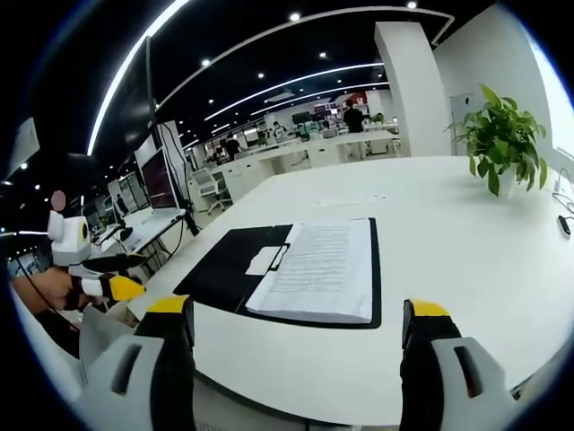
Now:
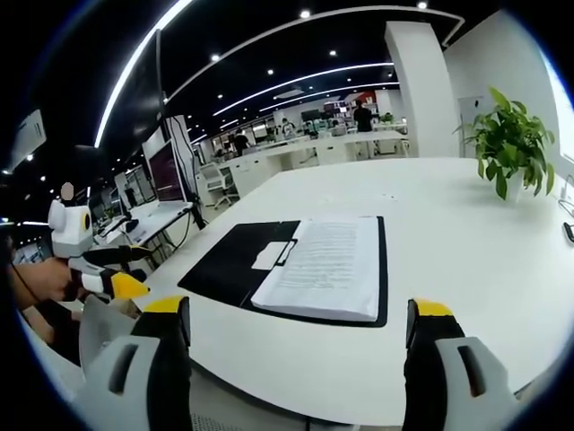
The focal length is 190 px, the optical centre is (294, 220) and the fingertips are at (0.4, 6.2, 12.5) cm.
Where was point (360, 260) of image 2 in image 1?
[353, 263]
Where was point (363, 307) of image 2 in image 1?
[357, 310]
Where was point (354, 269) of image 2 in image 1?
[347, 272]
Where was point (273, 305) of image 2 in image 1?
[268, 310]
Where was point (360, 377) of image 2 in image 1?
[357, 379]
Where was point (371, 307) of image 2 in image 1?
[365, 309]
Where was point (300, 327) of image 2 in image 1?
[296, 331]
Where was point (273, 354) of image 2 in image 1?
[269, 358]
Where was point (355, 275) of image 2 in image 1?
[348, 277]
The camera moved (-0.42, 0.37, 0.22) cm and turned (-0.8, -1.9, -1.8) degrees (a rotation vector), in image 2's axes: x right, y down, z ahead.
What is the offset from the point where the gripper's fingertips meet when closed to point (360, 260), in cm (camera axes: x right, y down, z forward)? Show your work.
Match in image 1: (353, 263)
Lens distortion: small
Corrected for the turn = (353, 263) rotated by (0.8, 1.9, 1.8) degrees = (358, 263)
Parallax in y = 263 - 260 = 3 px, too small to triangulate
Depth by eye ~ 33.4 cm
Right of the camera ~ 12.4 cm
Down from the camera ~ 7.5 cm
From the fingertips = (right, down, depth) - fingertips = (12.4, 7.5, 33.4) - (0.4, 6.2, 12.5) = (12.0, 1.3, 20.9) cm
If I closed now, would that point be between the fingertips? no
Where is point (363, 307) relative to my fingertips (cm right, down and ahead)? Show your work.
Match in image 1: (357, 310)
Lens distortion: too large to triangulate
Depth by eye ~ 24.2 cm
Right of the camera ~ 10.0 cm
Down from the camera ~ 12.7 cm
From the fingertips = (right, down, depth) - fingertips = (10.0, 12.7, 24.2) - (0.4, 6.2, 12.5) = (9.6, 6.5, 11.7) cm
If I closed now, would that point be between the fingertips? no
